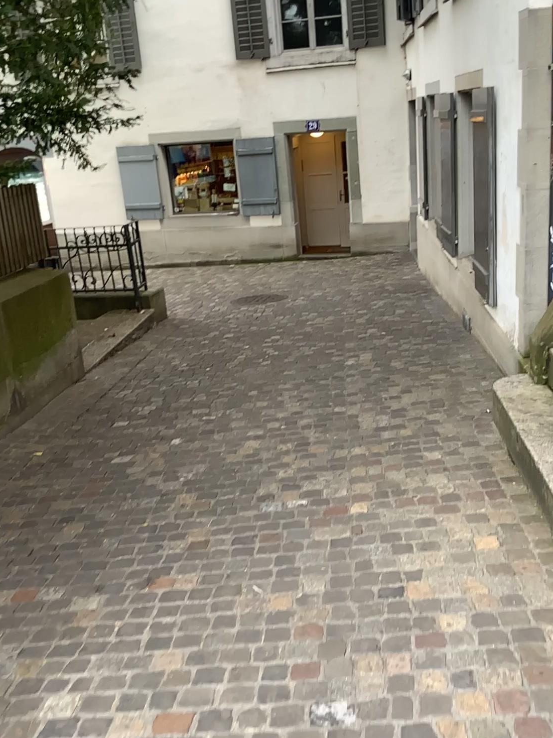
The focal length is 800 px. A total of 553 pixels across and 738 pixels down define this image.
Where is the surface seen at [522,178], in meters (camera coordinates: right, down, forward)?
(1.39, -1.08, 4.47)

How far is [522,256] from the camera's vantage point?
455 cm

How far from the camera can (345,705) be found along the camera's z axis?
225 cm

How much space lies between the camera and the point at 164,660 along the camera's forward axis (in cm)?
259

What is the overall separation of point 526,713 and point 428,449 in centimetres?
205

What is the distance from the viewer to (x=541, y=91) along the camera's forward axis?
13.9 ft

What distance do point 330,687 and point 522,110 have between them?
3.34 meters

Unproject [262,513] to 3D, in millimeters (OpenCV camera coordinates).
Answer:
(-61, 646, 3598)

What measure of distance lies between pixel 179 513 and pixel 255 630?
110cm

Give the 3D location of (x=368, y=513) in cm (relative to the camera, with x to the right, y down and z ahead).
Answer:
(40, 62, 345)

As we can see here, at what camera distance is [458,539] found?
10.2 feet

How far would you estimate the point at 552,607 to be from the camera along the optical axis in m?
2.57

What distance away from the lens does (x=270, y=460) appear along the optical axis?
424 cm

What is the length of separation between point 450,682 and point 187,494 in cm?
190

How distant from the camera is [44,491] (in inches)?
165

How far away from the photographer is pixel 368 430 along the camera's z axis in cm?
451
